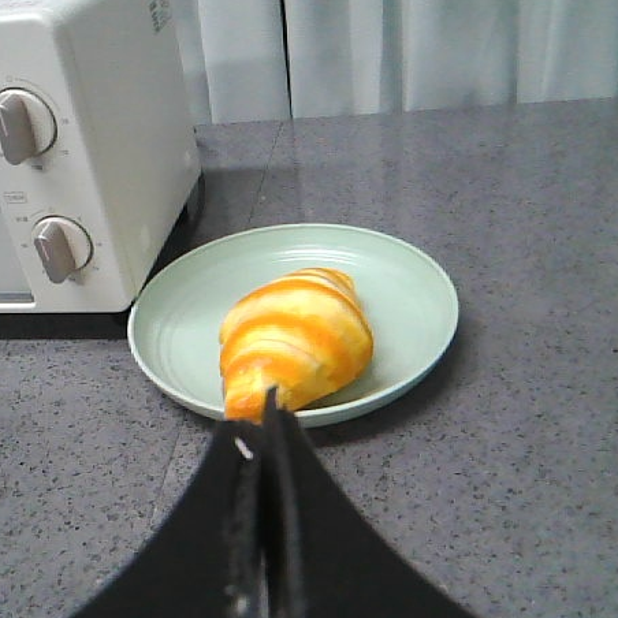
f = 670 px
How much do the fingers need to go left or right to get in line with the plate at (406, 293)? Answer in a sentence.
In the left-right direction, the plate at (406, 293) is displaced from the claw by 9.7 centimeters to the right.
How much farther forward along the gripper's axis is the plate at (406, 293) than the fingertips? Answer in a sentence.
Along the tool axis, the plate at (406, 293) sits beyond the tool tip by 30.1 centimeters.
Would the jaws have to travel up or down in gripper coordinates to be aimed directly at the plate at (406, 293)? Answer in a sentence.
In the gripper's frame, pointing straight at the plate at (406, 293) requires the gripper to move down.
